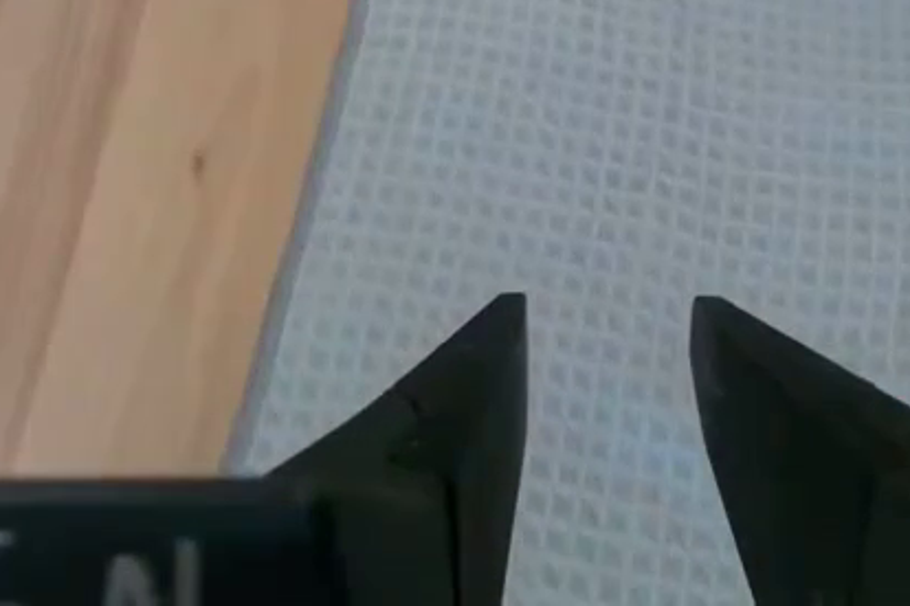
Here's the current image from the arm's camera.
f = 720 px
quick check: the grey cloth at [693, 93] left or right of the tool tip right
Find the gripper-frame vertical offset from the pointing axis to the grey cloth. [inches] 0.6 in up
